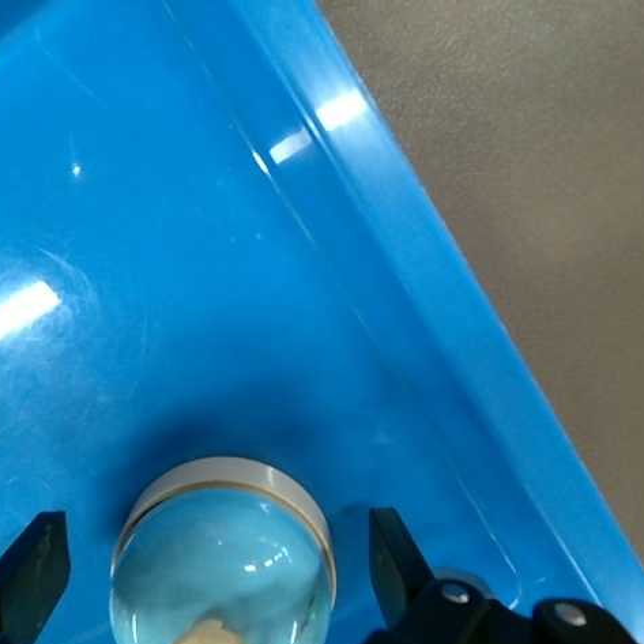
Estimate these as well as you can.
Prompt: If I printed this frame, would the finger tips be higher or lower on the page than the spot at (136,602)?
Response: higher

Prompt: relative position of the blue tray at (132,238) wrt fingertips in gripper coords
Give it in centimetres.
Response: left: 2.3, then up: 8.6, then back: 0.7

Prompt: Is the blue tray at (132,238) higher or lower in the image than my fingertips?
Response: higher

